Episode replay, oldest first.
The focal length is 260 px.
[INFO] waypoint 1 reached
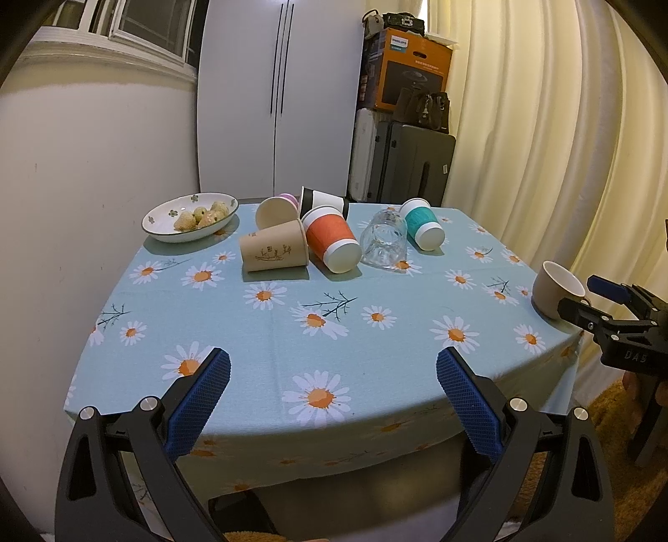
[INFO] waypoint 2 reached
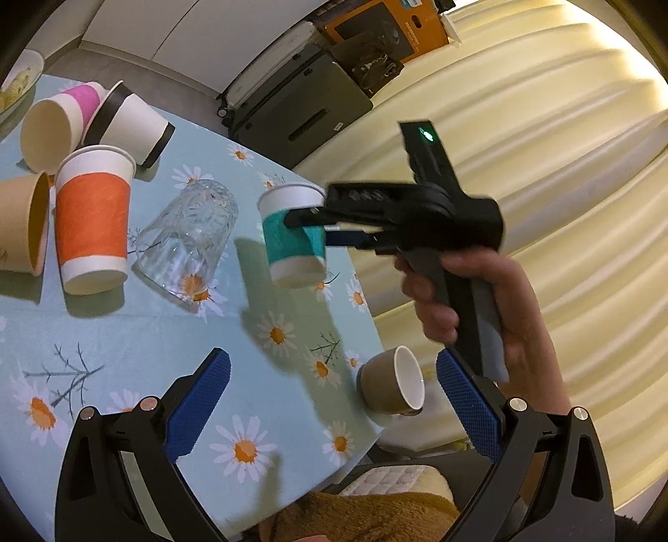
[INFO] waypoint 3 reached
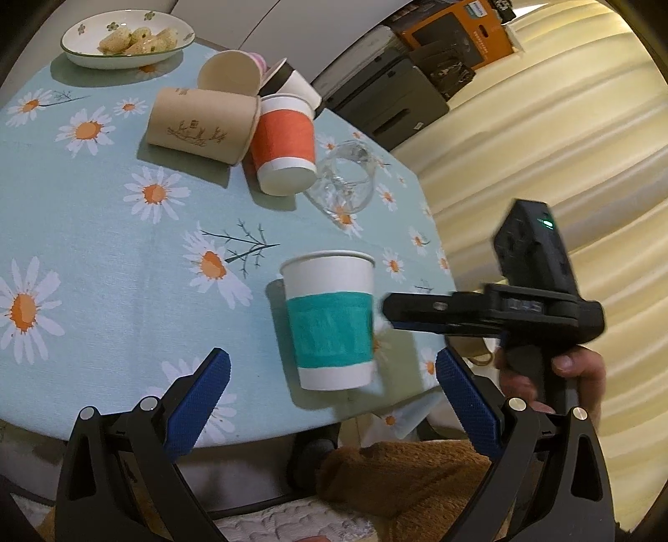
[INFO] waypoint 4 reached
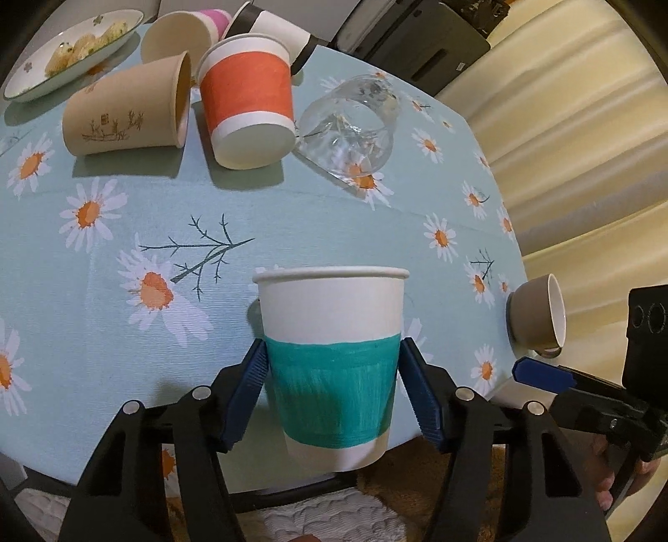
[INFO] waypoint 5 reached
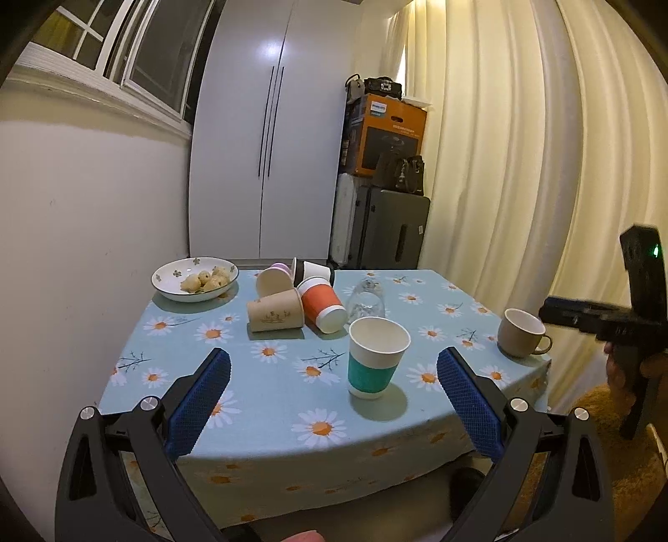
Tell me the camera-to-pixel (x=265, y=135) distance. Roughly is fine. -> 146 centimeters
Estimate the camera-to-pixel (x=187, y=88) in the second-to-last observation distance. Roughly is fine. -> 13 centimeters
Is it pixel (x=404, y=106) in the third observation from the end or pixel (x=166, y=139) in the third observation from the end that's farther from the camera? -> Pixel (x=404, y=106) in the third observation from the end
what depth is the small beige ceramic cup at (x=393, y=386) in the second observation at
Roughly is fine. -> 31 centimeters
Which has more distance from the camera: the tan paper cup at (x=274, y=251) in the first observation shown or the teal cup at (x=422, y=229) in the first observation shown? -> The teal cup
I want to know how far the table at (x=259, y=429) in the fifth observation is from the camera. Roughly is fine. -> 25 centimeters
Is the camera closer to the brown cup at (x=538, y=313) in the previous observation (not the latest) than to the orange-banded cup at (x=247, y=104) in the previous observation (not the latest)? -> No
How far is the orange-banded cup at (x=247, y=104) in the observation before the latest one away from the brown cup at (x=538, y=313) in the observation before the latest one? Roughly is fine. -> 35 centimeters
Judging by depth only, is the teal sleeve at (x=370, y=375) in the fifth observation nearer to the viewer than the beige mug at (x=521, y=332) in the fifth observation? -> Yes
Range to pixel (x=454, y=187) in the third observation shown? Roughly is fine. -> 106 centimeters
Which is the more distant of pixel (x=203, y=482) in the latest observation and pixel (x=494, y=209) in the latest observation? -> Pixel (x=494, y=209) in the latest observation
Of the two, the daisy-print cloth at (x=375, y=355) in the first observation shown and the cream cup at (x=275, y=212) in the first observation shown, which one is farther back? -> The cream cup
